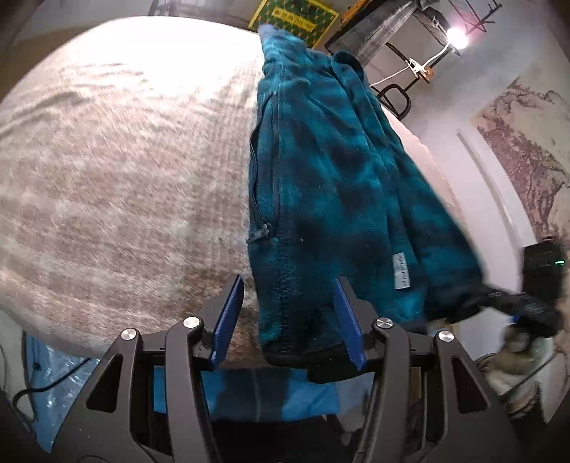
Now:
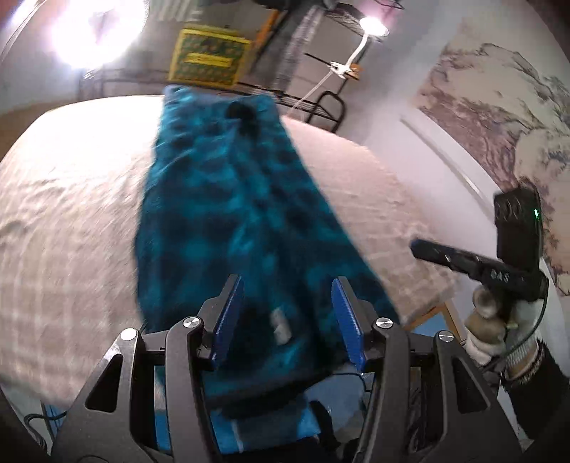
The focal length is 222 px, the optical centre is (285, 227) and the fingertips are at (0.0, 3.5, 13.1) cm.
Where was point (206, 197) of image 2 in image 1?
[328, 124]
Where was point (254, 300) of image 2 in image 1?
[383, 237]
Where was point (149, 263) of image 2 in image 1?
[277, 161]
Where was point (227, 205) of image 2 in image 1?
[351, 139]
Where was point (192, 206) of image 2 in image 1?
[315, 127]
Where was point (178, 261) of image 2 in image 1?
[311, 171]
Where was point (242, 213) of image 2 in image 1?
[368, 151]
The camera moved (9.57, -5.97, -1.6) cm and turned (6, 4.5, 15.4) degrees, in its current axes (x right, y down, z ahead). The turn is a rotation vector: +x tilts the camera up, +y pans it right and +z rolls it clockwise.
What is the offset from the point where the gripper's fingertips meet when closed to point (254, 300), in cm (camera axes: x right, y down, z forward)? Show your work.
In image 1: (383, 237)
Lens distortion: small
Without the rotation = (383, 237) rotated by (-6, -4.5, -15.4) degrees = (366, 236)
Parallax in x = 366 - 254 = 112 px
Pixels from centre = 366 - 285 = 81 px
Depth = (focal length * move right - pixels from centre * move ahead) / parallax = (222 * 9.57 - 81 * (-1.6)) / 112 = (2124.54 - (-129.6)) / 112 = 2254.14 / 112 = 20.1 cm
Right of the camera ≈ -2.9 cm
Down from the camera ≈ 6.9 cm
Offset = (right, down, depth) - fingertips = (-2.9, 6.9, 20.1) - (0.0, 3.5, 13.1) = (-2.9, 3.4, 7.0) cm
Between the fingers? no
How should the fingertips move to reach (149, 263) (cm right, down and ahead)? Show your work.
In image 1: (277, 161)
Lens distortion: too large to triangulate
Depth ≈ 17.2 cm
Right of the camera ≈ -12.4 cm
Down from the camera ≈ 3.3 cm
Offset = (right, down, depth) - fingertips = (-12.4, 3.3, 17.2) - (0.0, 3.5, 13.1) = (-12.4, -0.2, 4.1) cm
Between the fingers? no
